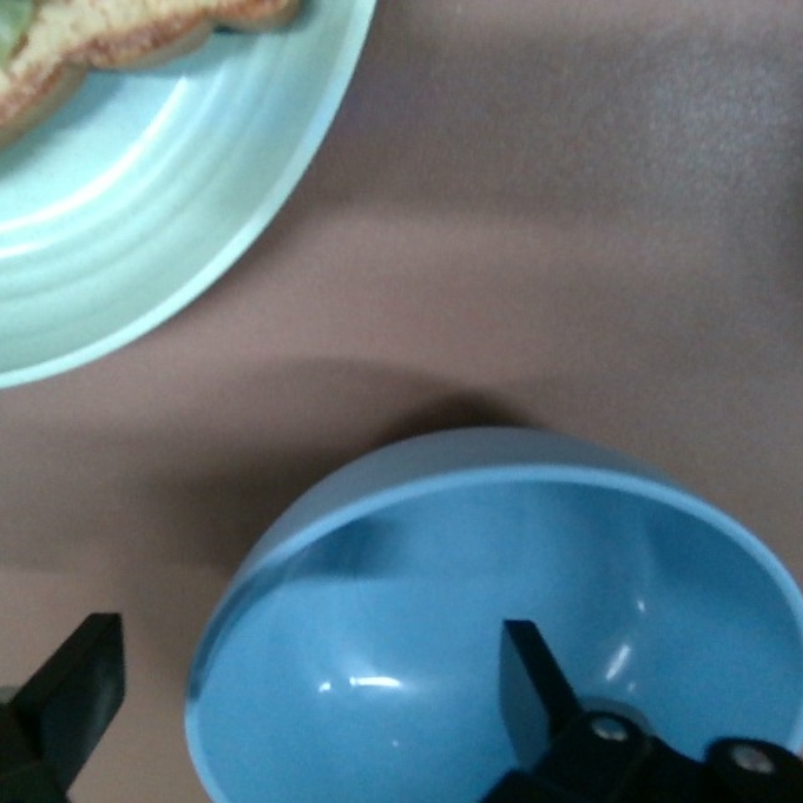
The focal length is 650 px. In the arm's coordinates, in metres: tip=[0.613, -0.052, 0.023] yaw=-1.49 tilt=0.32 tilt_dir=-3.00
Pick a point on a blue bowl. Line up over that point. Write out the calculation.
Blue bowl: at (345, 681)
Spot straight below the gripper: (314, 611)
Offset right in the image ≈ 0.008 m
Offset up in the image ≈ -0.024 m
Image right, in the arm's axes = (cos(yaw), sin(yaw)) = (cos(-1.49), sin(-1.49)) = (0.081, -0.997)
Image up, in the arm's axes = (-sin(yaw), cos(yaw)) = (0.997, 0.081)
Move = offset right × image right + offset up × image up = 0.008 × (0.081, -0.997) + (-0.024) × (0.997, 0.081) = (-0.023, -0.010) m
New position = tip + move = (0.613, -0.052) + (-0.023, -0.010) = (0.590, -0.062) m
Distance to move = √((-0.023)² + (-0.010)²) = 0.025 m
Lined up to begin with (within 0.02 m)? 0.025 ≥ 0.02, so no
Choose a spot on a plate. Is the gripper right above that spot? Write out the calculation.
Plate: at (15, 276)
Spot straight below the gripper: (314, 611)
Offset right in the image ≈ -0.063 m
Offset up in the image ≈ 0.093 m
Image right, in the arm's axes = (cos(yaw), sin(yaw)) = (cos(-1.49), sin(-1.49)) = (0.081, -0.997)
Image up, in the arm's axes = (-sin(yaw), cos(yaw)) = (0.997, 0.081)
Move = offset right × image right + offset up × image up = -0.063 × (0.081, -0.997) + 0.093 × (0.997, 0.081) = (0.088, 0.070) m
New position = tip + move = (0.613, -0.052) + (0.088, 0.070) = (0.701, 0.018) m
Distance to move = √(0.088² + 0.070²) = 0.112 m
Lined up (within 0.02 m)? 0.112 ≥ 0.02, so no
